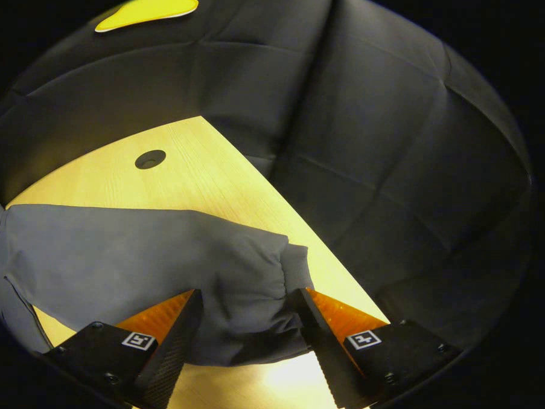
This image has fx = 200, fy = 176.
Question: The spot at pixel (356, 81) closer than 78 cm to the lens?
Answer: yep

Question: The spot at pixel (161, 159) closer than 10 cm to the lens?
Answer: nope

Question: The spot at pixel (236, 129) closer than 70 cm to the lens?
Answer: yep

